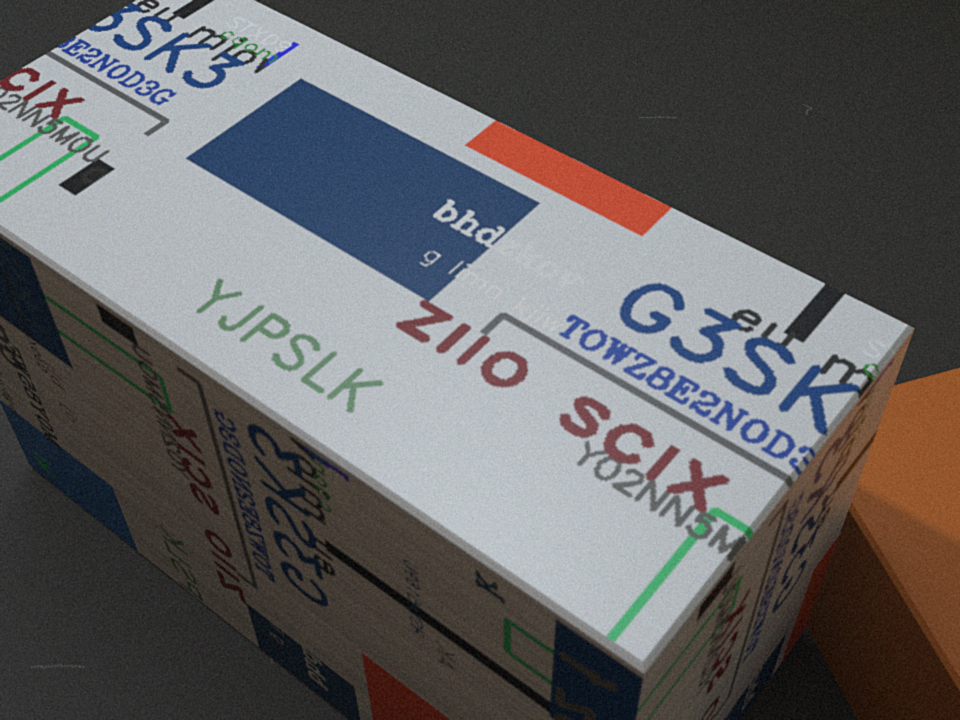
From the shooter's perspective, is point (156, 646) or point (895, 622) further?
point (156, 646)

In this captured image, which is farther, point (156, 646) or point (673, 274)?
point (156, 646)

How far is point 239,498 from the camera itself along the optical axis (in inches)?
7.80

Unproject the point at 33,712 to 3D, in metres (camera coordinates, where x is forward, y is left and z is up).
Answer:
(0.236, 0.083, -0.065)

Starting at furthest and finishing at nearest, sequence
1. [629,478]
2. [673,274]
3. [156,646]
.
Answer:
[156,646], [673,274], [629,478]

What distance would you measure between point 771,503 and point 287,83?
4.35 inches

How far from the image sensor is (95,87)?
21.7 cm

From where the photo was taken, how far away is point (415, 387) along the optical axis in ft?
0.566

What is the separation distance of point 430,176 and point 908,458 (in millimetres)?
96

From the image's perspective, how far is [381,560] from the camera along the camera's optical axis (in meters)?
0.176

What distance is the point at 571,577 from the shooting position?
0.501ft

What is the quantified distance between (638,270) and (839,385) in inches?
1.32

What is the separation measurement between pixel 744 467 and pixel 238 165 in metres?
0.094

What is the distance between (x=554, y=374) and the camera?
17.4 cm

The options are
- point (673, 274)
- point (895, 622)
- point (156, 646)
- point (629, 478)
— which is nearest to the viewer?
point (629, 478)

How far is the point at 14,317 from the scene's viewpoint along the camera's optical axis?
0.216 m

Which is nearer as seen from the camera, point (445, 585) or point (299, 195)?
point (445, 585)

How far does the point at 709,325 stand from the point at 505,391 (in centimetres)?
3.1

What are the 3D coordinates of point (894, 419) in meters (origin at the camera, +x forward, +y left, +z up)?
(0.227, -0.074, -0.011)

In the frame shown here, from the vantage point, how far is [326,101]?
0.213 m

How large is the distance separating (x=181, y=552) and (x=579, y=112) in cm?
17.3

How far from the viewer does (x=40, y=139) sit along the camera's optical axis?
0.208 meters

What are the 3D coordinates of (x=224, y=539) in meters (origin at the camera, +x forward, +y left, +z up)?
(0.216, 0.043, -0.030)
